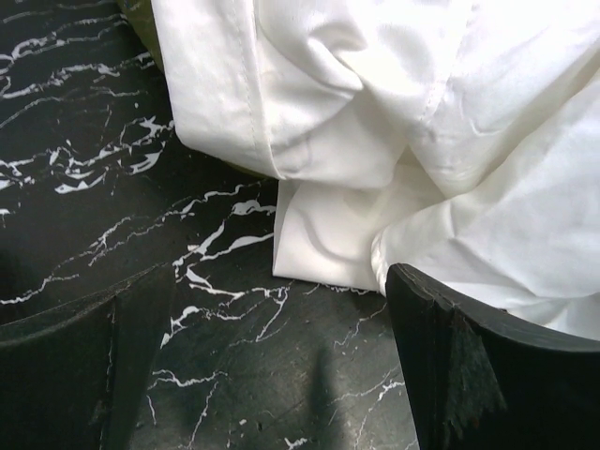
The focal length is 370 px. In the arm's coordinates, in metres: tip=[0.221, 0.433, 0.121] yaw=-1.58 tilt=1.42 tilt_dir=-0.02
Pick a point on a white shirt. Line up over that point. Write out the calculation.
White shirt: at (426, 130)
Where the gripper would land: (273, 335)
Gap right in the picture ≈ 0.063 m
Gap up in the picture ≈ 0.060 m
Picture right, in the arm's axes = (cos(yaw), sin(yaw)) = (cos(-1.58), sin(-1.58)) = (-0.009, -1.000)
Picture up, in the arm's axes = (-sin(yaw), cos(yaw)) = (1.000, -0.009)
Move = gap right × picture right + gap up × picture up = 0.063 × (-0.009, -1.000) + 0.060 × (1.000, -0.009) = (0.059, -0.064) m
Goal = tip + move = (0.221, 0.433) + (0.059, -0.064) = (0.280, 0.369) m
Distance to move = √(0.059² + (-0.064)²) = 0.087 m
Lined up to begin with (within 0.02 m)? 0.087 ≥ 0.02, so no
